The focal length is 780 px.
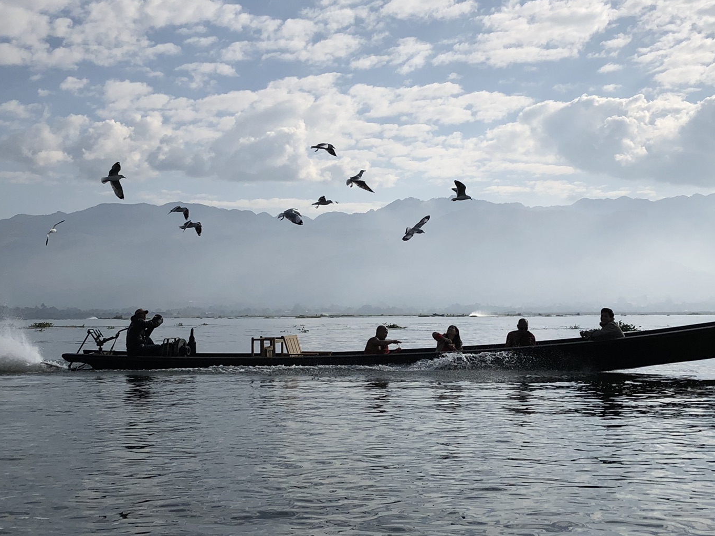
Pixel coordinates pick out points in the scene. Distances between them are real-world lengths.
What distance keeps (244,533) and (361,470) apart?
12.4ft

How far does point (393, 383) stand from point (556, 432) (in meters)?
12.9

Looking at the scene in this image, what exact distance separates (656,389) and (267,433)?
51.3 ft

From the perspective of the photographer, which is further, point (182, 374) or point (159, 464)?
point (182, 374)

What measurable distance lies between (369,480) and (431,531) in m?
2.81

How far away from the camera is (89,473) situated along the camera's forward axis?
12.4 meters

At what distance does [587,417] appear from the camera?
18882mm

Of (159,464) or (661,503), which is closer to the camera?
(661,503)

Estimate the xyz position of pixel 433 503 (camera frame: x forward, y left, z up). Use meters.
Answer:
(10.19, -0.99, -3.06)

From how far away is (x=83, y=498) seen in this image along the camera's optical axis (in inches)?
419

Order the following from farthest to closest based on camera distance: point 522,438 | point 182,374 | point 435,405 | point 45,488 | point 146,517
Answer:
point 182,374
point 435,405
point 522,438
point 45,488
point 146,517

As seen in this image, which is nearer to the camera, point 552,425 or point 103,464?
point 103,464

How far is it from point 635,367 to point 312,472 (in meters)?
20.5

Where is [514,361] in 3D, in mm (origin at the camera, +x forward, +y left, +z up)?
(31077, -6251, -3717)

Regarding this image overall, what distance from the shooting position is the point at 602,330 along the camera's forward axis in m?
29.3

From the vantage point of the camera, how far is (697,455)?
44.7 ft

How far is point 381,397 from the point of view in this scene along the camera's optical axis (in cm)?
2382

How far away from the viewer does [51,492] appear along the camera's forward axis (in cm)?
1108

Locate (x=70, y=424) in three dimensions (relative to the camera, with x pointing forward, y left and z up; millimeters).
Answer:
(18555, 6806, -3725)

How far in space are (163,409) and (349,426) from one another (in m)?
6.50

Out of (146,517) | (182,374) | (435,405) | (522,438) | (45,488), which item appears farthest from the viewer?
(182,374)

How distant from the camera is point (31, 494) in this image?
35.8 feet

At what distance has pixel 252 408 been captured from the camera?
2159cm
